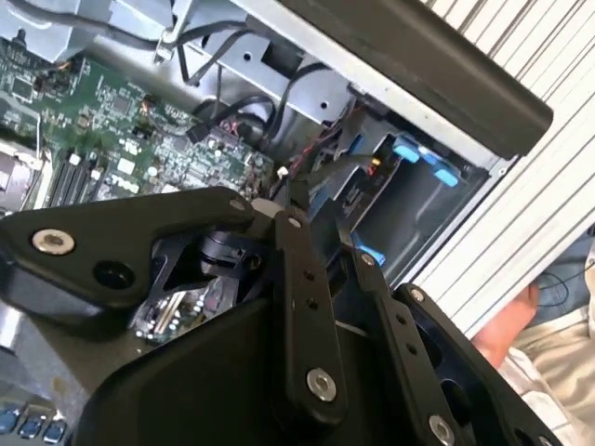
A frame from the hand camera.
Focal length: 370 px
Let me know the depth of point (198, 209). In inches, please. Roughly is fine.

4in

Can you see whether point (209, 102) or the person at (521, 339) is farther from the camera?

The person at (521, 339)

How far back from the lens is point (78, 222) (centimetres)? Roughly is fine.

7cm

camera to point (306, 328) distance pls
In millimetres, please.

75mm

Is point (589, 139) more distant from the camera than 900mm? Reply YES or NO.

NO

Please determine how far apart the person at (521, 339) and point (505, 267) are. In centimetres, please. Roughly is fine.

31cm

